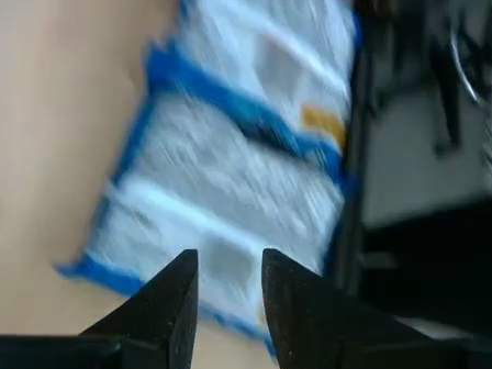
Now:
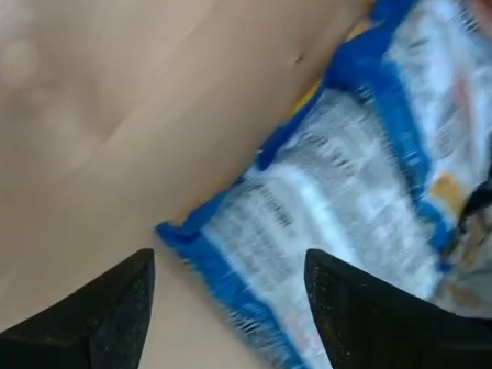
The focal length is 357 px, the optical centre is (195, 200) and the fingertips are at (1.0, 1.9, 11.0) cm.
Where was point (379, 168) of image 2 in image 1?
[217, 141]
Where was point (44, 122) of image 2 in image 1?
out of view
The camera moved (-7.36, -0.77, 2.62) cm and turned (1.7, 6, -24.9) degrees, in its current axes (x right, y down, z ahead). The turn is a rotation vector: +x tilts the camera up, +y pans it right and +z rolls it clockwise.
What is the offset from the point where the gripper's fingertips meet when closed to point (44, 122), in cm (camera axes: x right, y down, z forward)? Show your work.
Match in image 1: out of view, so can't triangulate
Depth ≈ 11.7 cm
Right of the camera = (x - centre x) × depth / focal length = (44 - 195) × 11.7 / 357 = -4.9 cm
Down from the camera = (y - centre y) × depth / focal length = (122 - 200) × 11.7 / 357 = -2.6 cm
From the fingertips = (right, down, depth) - fingertips = (-4.9, -2.6, 11.7) - (1.0, 1.9, 11.0) = (-5.9, -4.5, 0.7) cm
Between the fingers? no
